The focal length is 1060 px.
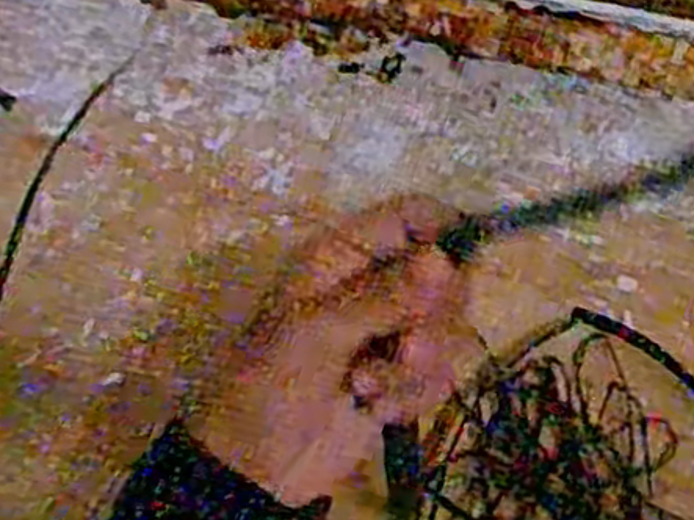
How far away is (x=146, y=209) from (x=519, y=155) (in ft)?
0.644

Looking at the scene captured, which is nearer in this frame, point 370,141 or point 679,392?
point 679,392

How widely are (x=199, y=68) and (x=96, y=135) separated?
0.232 ft

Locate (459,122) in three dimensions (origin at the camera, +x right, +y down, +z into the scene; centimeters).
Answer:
(6.4, -7.8, 60.0)

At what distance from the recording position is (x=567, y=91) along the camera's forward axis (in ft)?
1.964

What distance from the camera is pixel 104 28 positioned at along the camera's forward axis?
65.3 cm

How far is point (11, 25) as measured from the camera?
68.7 centimetres

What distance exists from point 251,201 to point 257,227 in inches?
0.84

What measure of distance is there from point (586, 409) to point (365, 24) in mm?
275

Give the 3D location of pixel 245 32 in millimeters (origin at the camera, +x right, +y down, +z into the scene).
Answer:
(-57, -134, 647)

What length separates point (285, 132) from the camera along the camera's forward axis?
60.5 centimetres

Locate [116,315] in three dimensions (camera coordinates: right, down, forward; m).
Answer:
(-0.104, 0.026, 0.527)

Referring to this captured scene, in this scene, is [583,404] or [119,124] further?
[119,124]

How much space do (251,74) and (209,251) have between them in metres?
0.133

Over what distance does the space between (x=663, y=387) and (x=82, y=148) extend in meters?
0.332

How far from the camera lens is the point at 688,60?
22.17 inches

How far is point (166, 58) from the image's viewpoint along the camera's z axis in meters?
0.642

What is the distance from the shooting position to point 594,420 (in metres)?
0.470

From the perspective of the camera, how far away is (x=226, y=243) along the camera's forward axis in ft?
1.805

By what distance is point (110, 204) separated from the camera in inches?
22.62

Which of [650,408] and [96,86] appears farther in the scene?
[96,86]
